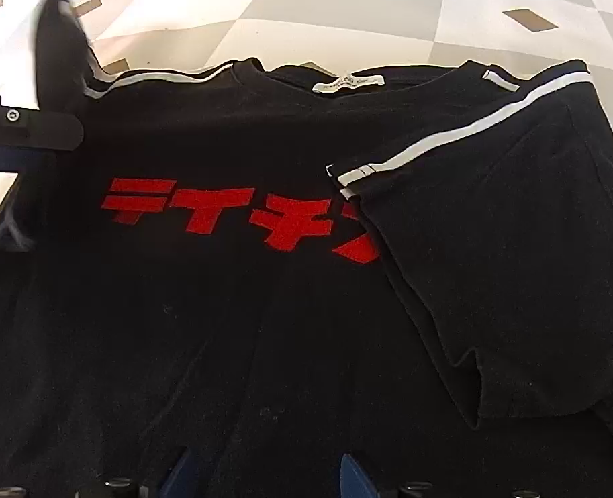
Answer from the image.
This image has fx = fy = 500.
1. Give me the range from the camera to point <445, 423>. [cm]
Approximately 17.9 cm.
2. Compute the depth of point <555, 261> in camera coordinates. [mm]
Approximately 203 mm.
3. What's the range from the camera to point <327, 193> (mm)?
Approximately 248 mm.
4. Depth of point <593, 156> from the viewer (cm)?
Approximately 22.0 cm.
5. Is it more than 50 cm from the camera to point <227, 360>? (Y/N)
N.
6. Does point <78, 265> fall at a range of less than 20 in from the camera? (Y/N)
Y.
